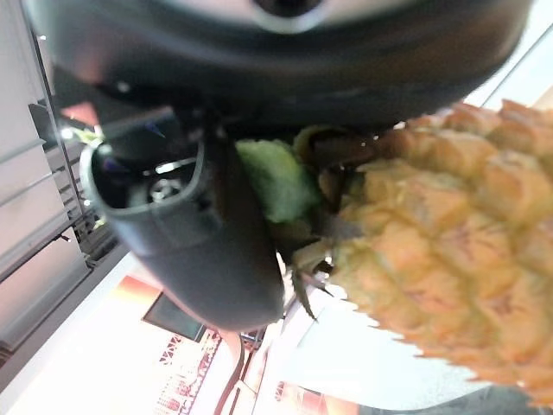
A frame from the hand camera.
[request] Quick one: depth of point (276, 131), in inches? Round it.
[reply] 3 inches.
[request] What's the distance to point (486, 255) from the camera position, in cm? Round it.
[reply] 6 centimetres.
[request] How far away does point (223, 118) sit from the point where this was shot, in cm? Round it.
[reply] 6 centimetres.
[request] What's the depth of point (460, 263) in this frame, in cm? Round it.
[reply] 6 centimetres.
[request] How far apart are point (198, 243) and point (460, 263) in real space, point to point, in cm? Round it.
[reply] 6 centimetres.
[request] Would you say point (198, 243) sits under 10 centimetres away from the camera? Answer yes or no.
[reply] Yes.
